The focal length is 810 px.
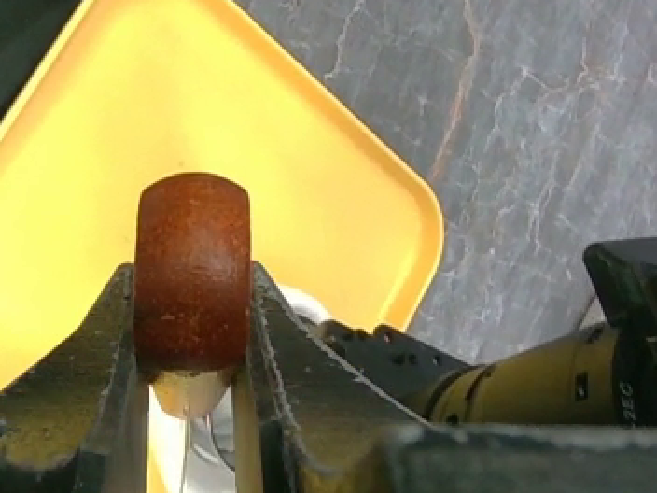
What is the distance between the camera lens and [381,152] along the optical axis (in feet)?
1.256

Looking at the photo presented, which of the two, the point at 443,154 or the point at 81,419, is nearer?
the point at 81,419

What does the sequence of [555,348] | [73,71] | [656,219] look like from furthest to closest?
1. [656,219]
2. [73,71]
3. [555,348]

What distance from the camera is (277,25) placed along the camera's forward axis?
1.144ft

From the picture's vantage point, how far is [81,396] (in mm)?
83

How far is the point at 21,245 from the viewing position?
0.289m

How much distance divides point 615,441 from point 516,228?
444mm

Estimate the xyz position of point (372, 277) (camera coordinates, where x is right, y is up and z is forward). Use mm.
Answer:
(20, -14, 405)

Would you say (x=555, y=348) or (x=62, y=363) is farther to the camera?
(x=555, y=348)

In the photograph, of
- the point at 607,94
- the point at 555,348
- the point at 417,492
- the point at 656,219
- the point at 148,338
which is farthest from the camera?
the point at 656,219

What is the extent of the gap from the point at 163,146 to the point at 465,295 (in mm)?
204

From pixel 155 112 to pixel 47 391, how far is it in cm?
24.4

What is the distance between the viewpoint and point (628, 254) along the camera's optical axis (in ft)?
0.598

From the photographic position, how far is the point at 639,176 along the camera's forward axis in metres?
0.541

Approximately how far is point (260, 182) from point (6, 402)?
273 millimetres

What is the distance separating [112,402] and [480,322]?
0.397 metres

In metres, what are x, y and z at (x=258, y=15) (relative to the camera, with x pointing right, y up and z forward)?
(-0.031, 0.100, 0.342)

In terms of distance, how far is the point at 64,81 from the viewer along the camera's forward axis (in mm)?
288

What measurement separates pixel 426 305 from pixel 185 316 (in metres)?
0.341

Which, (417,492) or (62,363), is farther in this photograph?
(62,363)

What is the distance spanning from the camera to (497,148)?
0.451 metres

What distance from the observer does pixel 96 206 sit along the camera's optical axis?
1.002ft

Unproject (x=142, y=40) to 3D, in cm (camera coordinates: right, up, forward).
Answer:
(-7.3, 8.1, 30.4)
